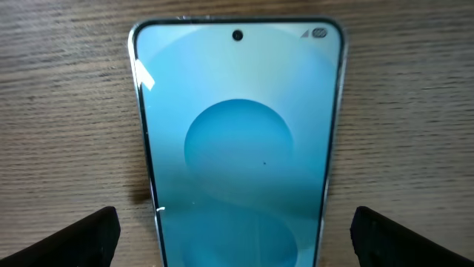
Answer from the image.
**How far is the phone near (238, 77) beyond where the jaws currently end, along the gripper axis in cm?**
1.1 centimeters

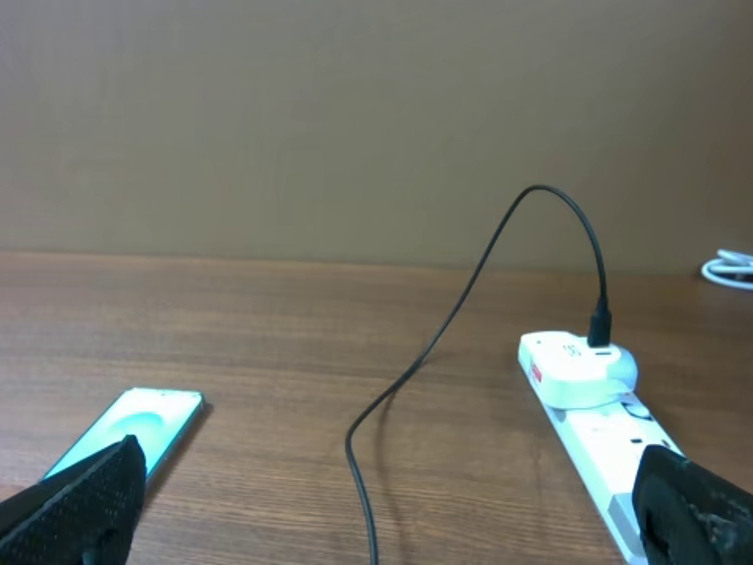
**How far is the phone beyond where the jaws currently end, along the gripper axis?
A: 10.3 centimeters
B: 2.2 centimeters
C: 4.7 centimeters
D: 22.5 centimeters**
D

